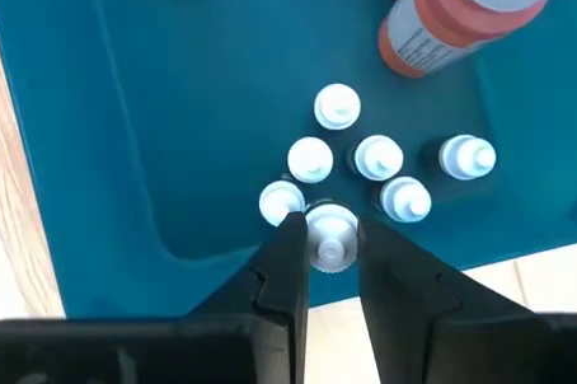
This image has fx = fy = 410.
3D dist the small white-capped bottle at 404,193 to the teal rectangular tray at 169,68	4.9 in.
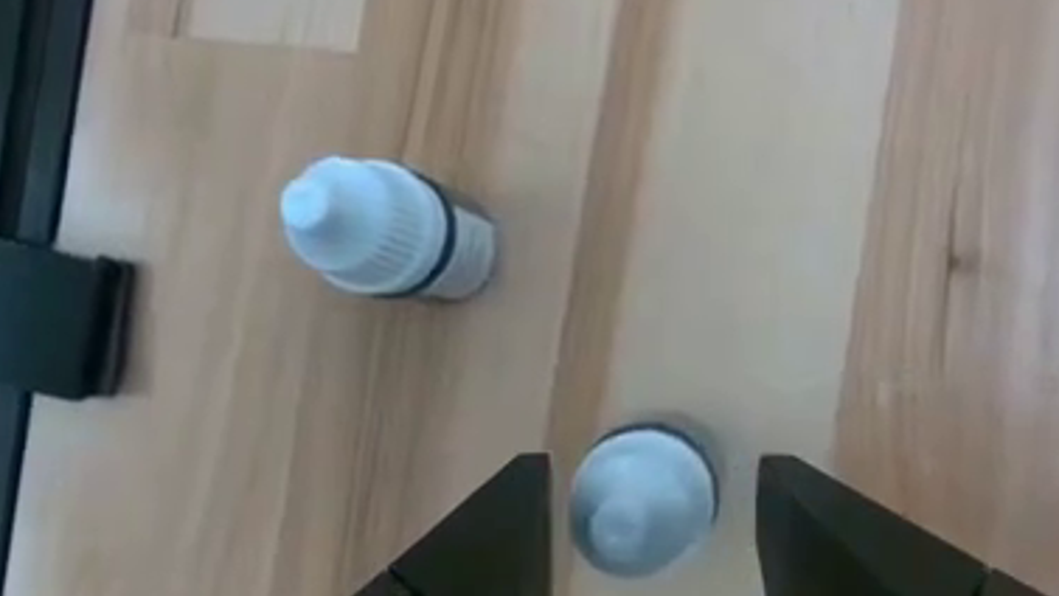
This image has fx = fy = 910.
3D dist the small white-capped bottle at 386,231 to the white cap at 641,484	1.8 in.
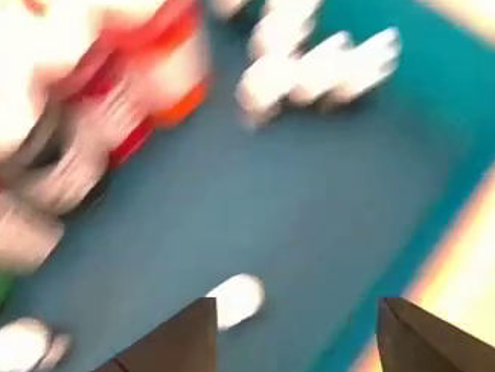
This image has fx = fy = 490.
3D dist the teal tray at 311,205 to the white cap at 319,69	2.6 in.
